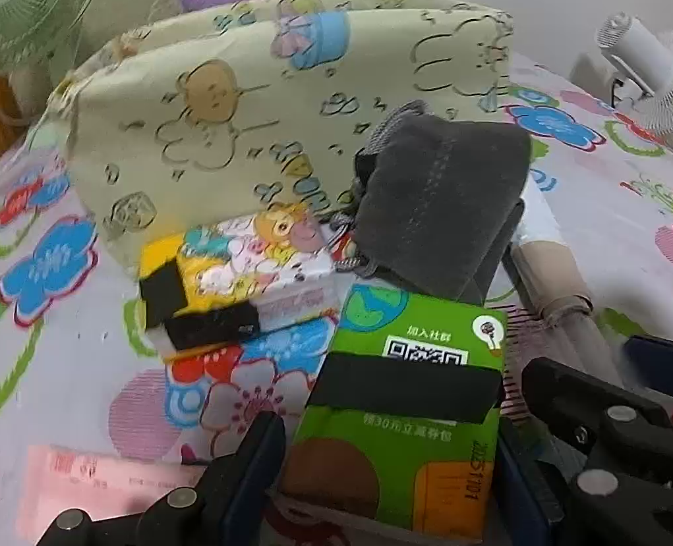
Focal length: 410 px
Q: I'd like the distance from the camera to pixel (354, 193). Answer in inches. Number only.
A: 7.4
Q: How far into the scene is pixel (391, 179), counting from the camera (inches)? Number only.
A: 5.5
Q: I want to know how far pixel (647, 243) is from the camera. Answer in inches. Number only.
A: 6.9
